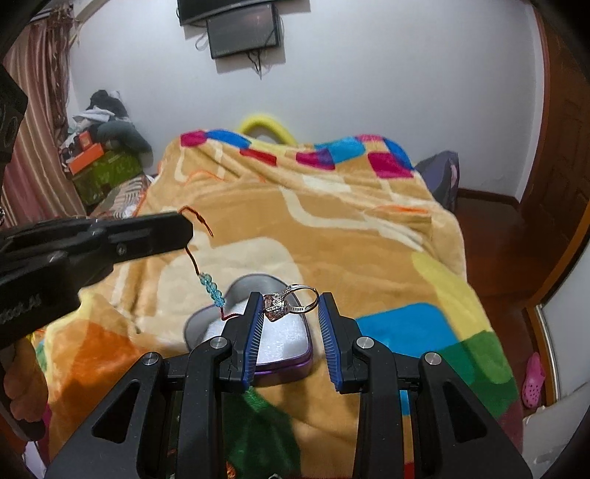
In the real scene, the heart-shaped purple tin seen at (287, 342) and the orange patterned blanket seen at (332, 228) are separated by 6.6 inches, point to point.
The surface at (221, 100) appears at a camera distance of 45.1 inches.
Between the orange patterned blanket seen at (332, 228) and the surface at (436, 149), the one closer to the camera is the orange patterned blanket seen at (332, 228).
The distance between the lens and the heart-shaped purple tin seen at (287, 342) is 6.0 inches.
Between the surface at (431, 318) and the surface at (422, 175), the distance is 47.0 inches.
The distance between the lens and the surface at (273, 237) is 10.9 inches.
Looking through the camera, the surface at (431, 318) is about 6.8 inches away.
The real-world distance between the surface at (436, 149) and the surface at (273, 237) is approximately 55.4 inches.
